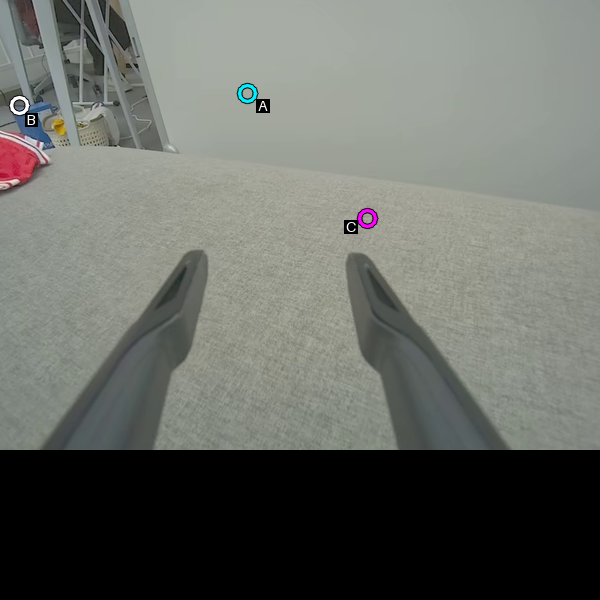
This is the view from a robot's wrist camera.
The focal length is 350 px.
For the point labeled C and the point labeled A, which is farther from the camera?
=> the point labeled A
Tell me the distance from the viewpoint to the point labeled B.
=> 2.033 metres
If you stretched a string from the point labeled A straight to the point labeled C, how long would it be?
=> 0.387 metres
